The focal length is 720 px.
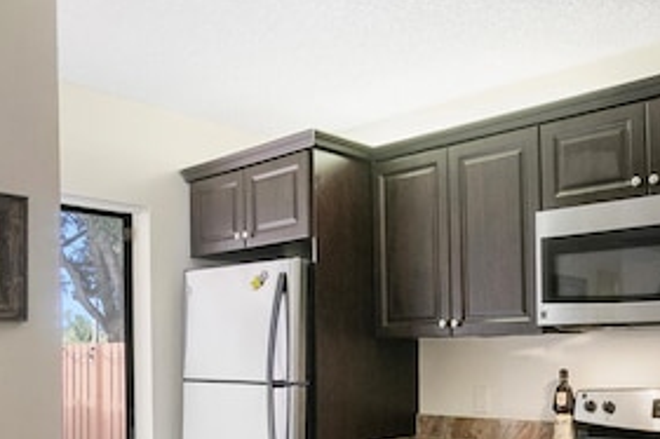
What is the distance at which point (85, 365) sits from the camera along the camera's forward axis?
11.5 feet

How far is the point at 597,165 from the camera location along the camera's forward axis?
2.56 m

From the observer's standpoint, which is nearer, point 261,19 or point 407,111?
point 261,19

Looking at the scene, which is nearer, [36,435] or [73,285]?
[36,435]

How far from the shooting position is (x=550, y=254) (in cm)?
261

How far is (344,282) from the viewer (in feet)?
10.2

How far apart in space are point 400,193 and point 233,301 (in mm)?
862

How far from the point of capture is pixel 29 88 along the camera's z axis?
208 cm

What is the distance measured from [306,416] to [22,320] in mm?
1266

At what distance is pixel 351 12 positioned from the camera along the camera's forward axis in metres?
2.61

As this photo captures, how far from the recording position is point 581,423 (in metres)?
2.73

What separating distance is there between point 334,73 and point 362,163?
1.32 feet

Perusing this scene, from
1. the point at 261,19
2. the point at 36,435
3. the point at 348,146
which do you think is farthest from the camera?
the point at 348,146

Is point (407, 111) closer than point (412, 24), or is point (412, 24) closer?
point (412, 24)

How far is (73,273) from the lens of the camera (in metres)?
3.49

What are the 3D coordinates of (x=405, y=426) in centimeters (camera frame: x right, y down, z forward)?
(36, 97, 327)

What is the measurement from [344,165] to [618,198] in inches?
47.5

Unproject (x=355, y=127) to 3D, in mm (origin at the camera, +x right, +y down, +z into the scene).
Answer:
(156, -472, 3952)

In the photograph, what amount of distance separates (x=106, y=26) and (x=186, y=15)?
12.4 inches

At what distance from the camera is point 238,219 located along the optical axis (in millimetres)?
3411

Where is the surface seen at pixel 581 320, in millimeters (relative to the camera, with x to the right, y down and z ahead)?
(903, 362, 2487)

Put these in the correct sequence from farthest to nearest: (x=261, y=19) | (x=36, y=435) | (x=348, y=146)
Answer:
(x=348, y=146) > (x=261, y=19) > (x=36, y=435)

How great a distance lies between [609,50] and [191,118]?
2.03 metres
